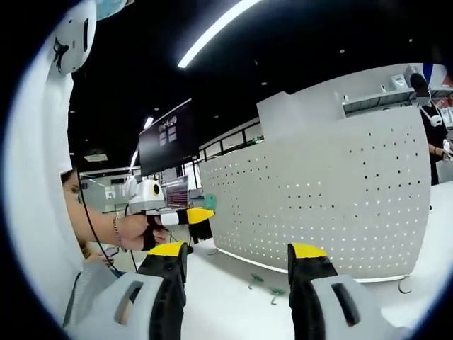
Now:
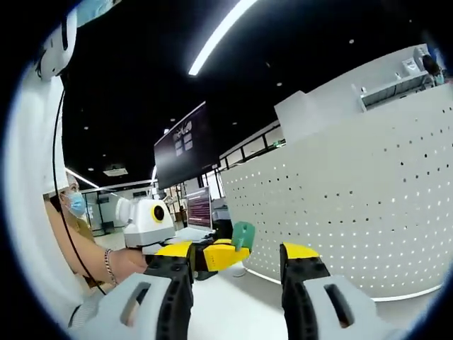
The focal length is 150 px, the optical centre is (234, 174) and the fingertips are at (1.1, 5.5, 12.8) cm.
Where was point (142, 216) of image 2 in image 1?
[146, 190]
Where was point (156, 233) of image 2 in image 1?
[154, 202]
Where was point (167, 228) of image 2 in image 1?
[161, 200]
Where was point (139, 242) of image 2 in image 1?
[143, 208]
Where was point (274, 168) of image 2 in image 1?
[252, 162]
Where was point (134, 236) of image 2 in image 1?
[139, 204]
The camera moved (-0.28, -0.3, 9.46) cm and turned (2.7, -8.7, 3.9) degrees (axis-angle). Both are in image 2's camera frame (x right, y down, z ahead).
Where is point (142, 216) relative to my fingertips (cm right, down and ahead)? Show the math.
Match in image 1: (146, 190)
Lens distortion: noticeable, but triangulation still works here
With the camera's turn undone = (146, 190) rotated by (-2.7, 8.7, -3.9) degrees = (175, 201)
Parallax in x = 175 − 142 = 33 px
Pixels from centre = 175 − 234 = -59 px
Depth = (focal length × move right − pixels from centre × move ahead) / parallax = (150 × (-0.28) − (-59) × 9.46) / 33 = (-42 − (-558.14)) / 33 = 516.14 / 33 = 15.6 cm
Right of the camera ≈ -11.5 cm
Down from the camera ≈ 5.3 cm
From the fingertips = (right, down, depth) − fingertips = (-11.5, 5.3, 15.6) − (1.1, 5.5, 12.8) = (-12.6, -0.2, 2.8) cm
Is that point where the fingertips would close? no
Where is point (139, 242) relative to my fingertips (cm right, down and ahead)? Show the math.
Match in image 1: (143, 208)
Lens distortion: too large to triangulate
Estimated depth ≈ 14.9 cm
Right of the camera ≈ -12.3 cm
Down from the camera ≈ 8.8 cm
From the fingertips = (right, down, depth) − fingertips = (-12.3, 8.8, 14.9) − (1.1, 5.5, 12.8) = (-13.4, 3.3, 2.1) cm
Is that point where the fingertips would close? no
